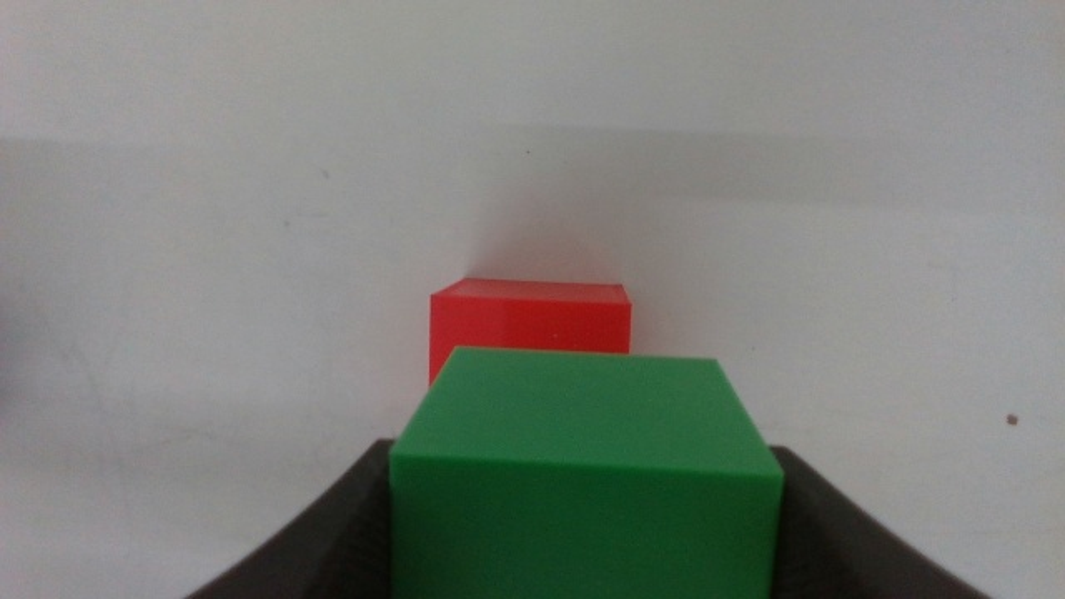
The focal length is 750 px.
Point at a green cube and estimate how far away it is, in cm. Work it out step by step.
Pixel: (589, 476)
Endpoints: (391, 473), (781, 473)
Size in the image = 781 - 391 = 390 px
Physical size ~ 5.3 cm
Distance from the camera = focal length * physical size / size in the image = 750 * 5.3 / 390 = 10.2 cm
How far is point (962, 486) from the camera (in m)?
0.23
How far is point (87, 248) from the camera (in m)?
0.25
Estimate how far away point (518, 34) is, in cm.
22.6
